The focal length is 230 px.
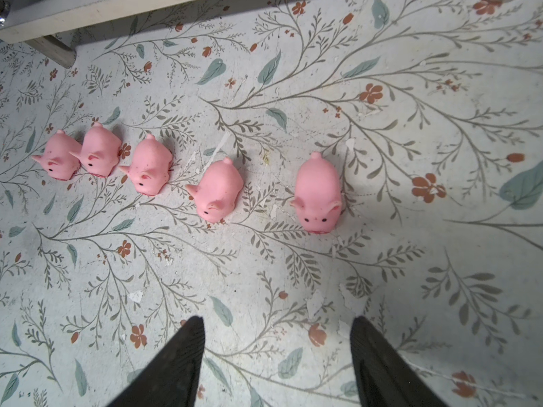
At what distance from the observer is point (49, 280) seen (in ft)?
0.823

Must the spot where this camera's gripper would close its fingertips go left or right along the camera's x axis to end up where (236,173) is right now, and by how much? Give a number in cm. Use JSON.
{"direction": "left", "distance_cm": 2.9}

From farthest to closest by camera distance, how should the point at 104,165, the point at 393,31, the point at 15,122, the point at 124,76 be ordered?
the point at 15,122
the point at 124,76
the point at 104,165
the point at 393,31

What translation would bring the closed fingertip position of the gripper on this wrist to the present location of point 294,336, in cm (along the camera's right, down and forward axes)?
(1.4, 3.7, 6.3)

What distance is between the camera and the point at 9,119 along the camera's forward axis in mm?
338

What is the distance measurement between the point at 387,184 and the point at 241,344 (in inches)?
5.90

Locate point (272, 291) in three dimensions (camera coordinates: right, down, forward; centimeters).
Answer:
(0.1, 6.0, 16.8)

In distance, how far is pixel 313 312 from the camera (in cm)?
15.6

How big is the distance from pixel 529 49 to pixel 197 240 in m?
0.263

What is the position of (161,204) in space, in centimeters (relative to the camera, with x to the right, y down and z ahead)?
(-10.2, 0.0, 21.7)

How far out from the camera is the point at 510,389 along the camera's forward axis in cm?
11.7

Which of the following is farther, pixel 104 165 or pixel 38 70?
pixel 38 70

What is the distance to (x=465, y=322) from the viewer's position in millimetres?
127

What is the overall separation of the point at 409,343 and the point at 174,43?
32.5 cm

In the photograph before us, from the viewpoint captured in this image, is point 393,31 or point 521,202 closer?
point 521,202

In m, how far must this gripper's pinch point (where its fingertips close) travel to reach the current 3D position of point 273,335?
0.078

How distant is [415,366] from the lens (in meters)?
0.132

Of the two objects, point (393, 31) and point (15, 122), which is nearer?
point (393, 31)

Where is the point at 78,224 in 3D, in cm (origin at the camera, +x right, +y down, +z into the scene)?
(-20.5, 2.1, 25.0)

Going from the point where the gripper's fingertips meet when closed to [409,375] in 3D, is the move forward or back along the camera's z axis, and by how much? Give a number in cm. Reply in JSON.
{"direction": "back", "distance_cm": 3.3}

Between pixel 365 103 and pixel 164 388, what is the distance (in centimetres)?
18.5

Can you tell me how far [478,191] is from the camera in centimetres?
13.5

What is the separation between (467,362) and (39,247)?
1.303ft

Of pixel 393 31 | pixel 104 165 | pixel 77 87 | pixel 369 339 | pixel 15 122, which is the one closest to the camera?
pixel 369 339

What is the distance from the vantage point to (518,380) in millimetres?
116

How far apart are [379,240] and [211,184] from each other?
0.124 metres

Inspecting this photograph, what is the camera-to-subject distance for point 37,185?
0.287m
